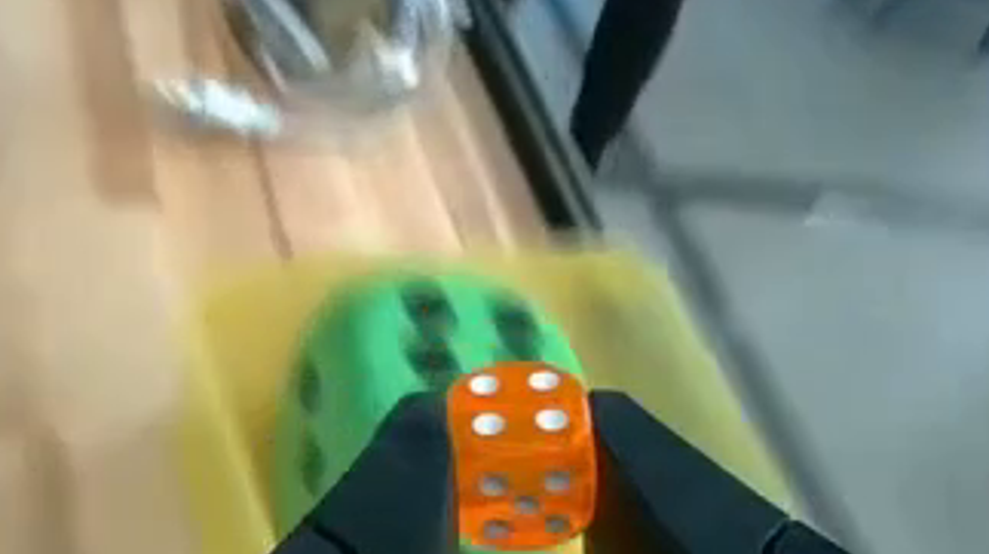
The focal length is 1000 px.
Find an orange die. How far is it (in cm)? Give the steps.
Location: (518, 405)
Endpoints: (515, 362), (533, 548)
Apparent span = sqrt((533 - 515)**2 + (548 - 362)**2) = 187 px
Physical span ~ 1.8 cm
Distance from the camera = focal length * physical span / apparent span = 1000 * 1.8 / 187 = 9.6 cm
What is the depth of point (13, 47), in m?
0.407
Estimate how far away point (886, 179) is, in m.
2.634
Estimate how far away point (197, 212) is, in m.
0.395
